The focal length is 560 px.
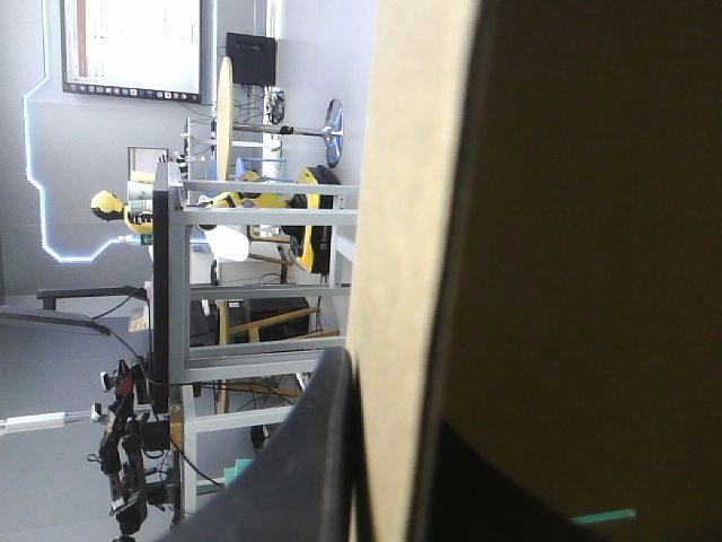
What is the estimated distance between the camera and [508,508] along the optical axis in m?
0.063

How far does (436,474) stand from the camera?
0.072 metres

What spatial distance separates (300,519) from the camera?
62 mm

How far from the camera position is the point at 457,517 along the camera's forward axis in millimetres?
62

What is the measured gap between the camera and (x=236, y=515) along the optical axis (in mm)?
64

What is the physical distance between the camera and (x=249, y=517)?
0.063 meters

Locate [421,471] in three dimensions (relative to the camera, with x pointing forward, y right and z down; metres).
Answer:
(0.072, 0.008, 0.029)

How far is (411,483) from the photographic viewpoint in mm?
69

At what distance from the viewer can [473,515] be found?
62 mm

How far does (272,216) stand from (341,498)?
1.427 metres

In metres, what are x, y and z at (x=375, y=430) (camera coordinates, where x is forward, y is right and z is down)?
(0.087, 0.003, 0.029)

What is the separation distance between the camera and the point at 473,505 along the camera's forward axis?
0.212 feet

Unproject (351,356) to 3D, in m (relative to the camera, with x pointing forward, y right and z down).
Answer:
(0.109, -0.001, 0.022)
